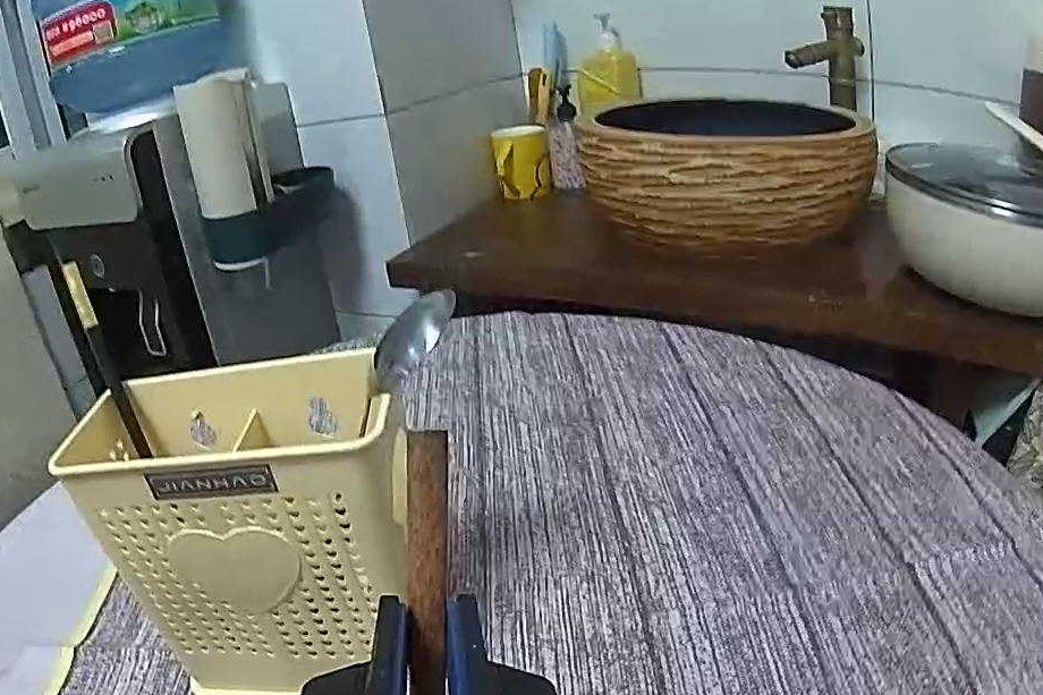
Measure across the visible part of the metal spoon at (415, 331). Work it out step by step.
Actual size ≈ 4.5 cm
Edges: (373, 382), (450, 290)
Size in pixels = √((450 − 373)² + (382 − 290)²) = 120 px
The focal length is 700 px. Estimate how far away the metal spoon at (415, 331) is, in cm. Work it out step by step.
Distance from the camera = focal length × actual size ÷ size in pixels = 700 × 4.5 ÷ 120 = 26.2 cm
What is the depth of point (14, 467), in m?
0.960
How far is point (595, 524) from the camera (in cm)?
39.5
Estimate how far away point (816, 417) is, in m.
0.442
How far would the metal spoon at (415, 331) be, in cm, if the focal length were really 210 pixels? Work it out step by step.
Distance from the camera = focal length × actual size ÷ size in pixels = 210 × 4.5 ÷ 120 = 7.9 cm
